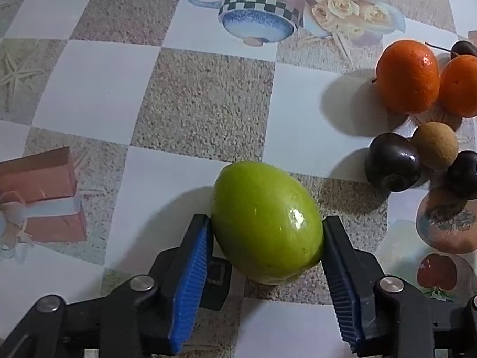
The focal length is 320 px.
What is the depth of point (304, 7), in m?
0.194
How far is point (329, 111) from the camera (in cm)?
16.8
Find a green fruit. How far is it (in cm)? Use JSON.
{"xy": [267, 219], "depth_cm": 10.4}
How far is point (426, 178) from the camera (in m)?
0.160
